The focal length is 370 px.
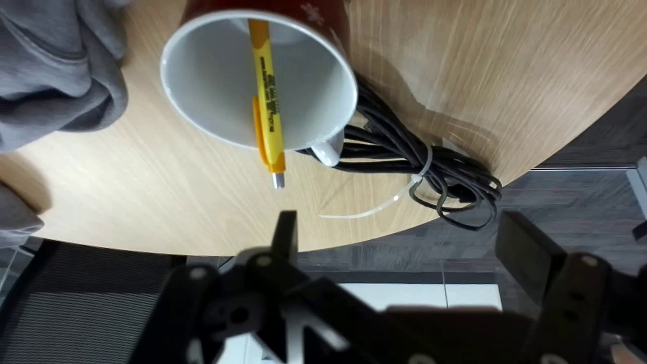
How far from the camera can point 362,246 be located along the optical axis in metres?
2.730

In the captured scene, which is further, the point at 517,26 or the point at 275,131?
the point at 517,26

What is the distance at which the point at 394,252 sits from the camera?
281.4 centimetres

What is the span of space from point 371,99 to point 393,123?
0.085ft

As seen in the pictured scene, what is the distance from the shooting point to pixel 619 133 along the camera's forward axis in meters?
1.512

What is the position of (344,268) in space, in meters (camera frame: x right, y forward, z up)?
(0.159, 3.221, -0.740)

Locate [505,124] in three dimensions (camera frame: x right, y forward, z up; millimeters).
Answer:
(161, 335, 52)

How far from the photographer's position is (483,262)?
2.947 meters

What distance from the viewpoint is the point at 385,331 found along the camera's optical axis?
0.078 metres

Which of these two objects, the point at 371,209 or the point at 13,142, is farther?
the point at 371,209

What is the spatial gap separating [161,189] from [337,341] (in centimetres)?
43.8

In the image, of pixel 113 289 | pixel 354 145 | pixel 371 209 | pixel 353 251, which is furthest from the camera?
pixel 353 251

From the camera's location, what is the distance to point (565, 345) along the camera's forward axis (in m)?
0.074

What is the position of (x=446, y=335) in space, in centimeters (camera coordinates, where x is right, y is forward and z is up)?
(2.8, 8.7, -3.6)

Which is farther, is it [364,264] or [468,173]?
[364,264]

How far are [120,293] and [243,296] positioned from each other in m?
1.194

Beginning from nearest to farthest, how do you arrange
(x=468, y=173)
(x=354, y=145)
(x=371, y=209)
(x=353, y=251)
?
(x=354, y=145), (x=468, y=173), (x=371, y=209), (x=353, y=251)

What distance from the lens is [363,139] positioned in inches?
12.14

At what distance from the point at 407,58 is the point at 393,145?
0.072 meters

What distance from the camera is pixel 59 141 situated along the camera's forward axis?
382 millimetres

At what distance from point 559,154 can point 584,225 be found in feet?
3.041

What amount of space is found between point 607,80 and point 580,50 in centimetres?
4.4

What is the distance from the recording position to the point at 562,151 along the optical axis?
1.638 metres
